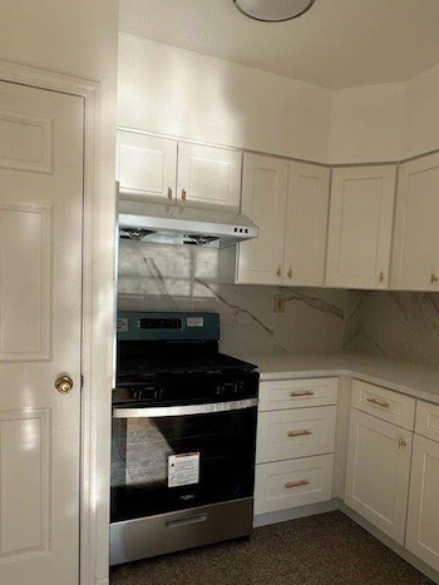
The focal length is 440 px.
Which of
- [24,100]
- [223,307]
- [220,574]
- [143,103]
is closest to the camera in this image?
[24,100]

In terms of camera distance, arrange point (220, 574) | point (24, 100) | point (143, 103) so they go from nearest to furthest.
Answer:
point (24, 100) → point (220, 574) → point (143, 103)

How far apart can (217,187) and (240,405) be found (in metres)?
1.19

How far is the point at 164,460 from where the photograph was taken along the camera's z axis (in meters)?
2.00

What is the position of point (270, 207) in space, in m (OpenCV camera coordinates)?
(0.30, -0.49, 2.59)

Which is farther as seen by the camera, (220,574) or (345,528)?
(345,528)

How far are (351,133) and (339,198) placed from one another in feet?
1.27

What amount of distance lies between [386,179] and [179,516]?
2171 mm

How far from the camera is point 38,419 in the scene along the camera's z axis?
1668mm

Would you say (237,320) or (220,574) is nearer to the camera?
(220,574)

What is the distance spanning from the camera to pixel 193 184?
2.41 meters

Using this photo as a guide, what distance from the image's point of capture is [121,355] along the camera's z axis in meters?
2.40

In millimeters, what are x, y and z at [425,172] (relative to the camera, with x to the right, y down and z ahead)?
(1135, -650, 2416)

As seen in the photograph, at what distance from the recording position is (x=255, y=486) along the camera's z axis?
2.27m

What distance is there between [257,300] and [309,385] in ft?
2.43

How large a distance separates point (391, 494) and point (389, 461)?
0.53 feet

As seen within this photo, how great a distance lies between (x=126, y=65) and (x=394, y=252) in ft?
5.77

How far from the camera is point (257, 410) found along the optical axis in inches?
88.0

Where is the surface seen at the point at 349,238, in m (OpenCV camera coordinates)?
(0.80, -0.32, 2.70)

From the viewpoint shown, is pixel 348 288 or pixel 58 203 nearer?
pixel 58 203

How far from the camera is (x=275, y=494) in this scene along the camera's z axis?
2.34m

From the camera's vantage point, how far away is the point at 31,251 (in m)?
1.65

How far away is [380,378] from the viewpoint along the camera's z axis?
2261 mm
